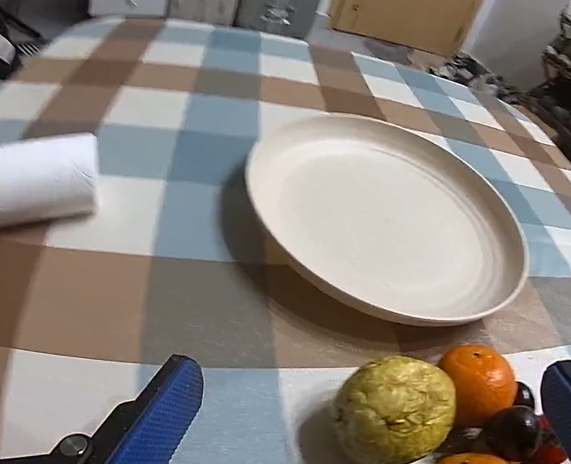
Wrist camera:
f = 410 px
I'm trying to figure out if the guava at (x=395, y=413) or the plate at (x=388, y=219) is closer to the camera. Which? The guava.
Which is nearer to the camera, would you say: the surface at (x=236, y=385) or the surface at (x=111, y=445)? I'd say the surface at (x=111, y=445).
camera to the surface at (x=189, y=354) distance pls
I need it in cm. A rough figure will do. Its depth is about 21cm.
